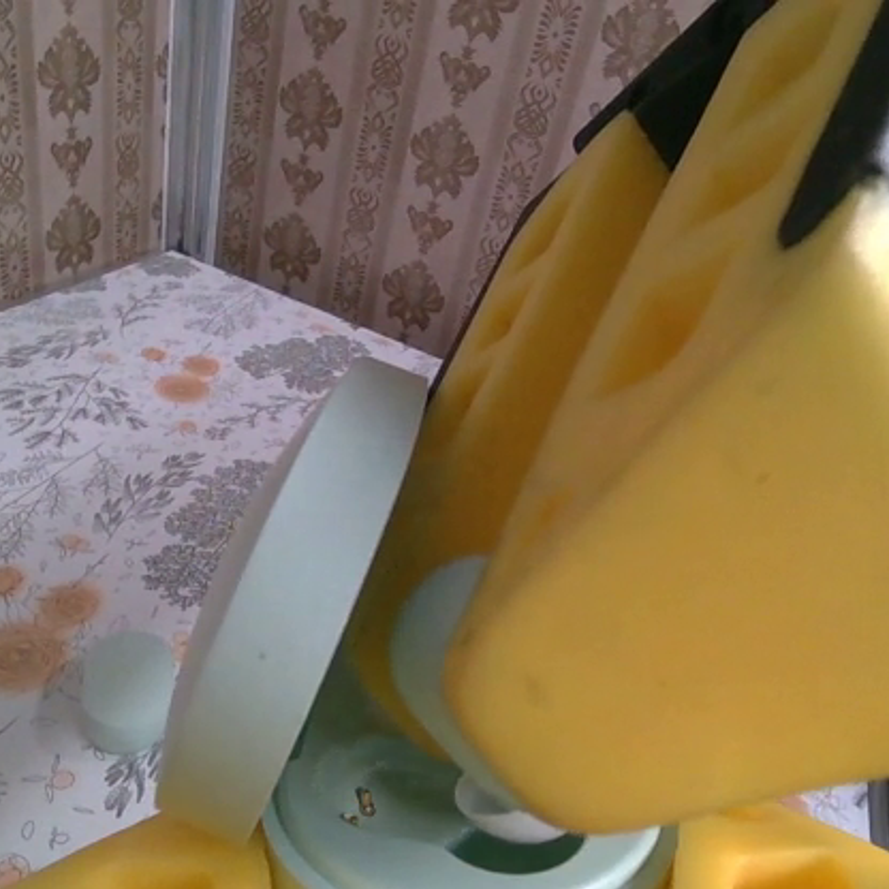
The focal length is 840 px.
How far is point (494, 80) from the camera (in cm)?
71.0
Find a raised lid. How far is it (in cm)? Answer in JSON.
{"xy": [291, 620], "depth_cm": 5.7}
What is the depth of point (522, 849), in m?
0.07
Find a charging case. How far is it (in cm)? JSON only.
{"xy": [466, 885], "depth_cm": 6.4}
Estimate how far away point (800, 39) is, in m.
0.06
